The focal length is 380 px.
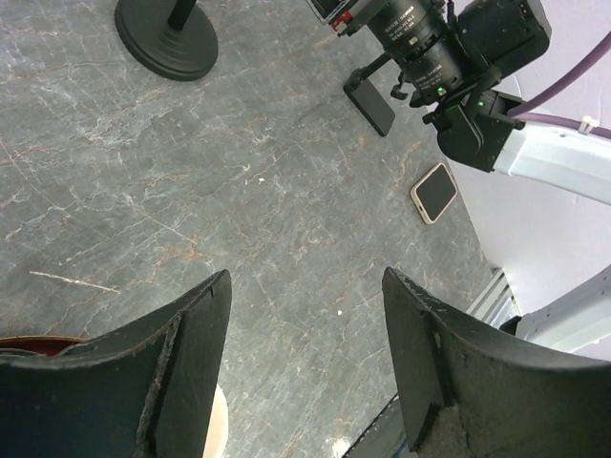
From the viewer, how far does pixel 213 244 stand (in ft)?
1.332

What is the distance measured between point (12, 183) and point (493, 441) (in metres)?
0.371

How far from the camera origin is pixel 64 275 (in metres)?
0.311

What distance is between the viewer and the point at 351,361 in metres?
0.497

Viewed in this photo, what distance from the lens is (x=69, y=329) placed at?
30.5 cm

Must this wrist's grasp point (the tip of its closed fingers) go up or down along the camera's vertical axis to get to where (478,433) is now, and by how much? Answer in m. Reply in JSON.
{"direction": "down", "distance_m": 0.019}

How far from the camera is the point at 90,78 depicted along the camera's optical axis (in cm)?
36.1

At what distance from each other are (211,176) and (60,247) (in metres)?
0.166

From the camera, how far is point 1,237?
0.950ft

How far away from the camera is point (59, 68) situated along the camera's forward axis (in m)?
0.345

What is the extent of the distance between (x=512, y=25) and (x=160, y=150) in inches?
13.53

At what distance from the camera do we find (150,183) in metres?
0.376

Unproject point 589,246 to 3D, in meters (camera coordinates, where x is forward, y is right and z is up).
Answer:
(0.727, 0.546, -0.032)

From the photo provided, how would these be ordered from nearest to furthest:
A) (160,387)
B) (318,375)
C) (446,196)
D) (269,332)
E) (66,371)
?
(66,371), (160,387), (269,332), (318,375), (446,196)

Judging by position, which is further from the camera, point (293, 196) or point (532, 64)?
point (532, 64)

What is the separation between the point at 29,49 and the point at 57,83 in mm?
35

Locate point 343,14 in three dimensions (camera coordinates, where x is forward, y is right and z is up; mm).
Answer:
(325, 28, 189)

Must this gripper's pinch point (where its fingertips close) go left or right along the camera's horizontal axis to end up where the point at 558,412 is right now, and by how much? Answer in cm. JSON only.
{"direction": "right", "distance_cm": 3.5}

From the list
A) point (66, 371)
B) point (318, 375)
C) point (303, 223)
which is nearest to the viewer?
point (66, 371)

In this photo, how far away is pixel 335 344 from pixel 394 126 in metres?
0.425

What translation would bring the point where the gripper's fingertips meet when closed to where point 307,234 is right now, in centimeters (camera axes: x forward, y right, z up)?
(35.0, -0.3, 1.3)

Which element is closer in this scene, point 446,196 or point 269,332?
point 269,332

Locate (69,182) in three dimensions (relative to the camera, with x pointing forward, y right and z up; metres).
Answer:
(0.329, -0.215, 0.042)

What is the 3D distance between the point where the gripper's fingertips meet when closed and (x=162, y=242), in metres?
0.265

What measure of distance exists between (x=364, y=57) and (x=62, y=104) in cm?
52.0

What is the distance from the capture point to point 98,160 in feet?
1.146

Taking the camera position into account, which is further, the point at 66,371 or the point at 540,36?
the point at 540,36
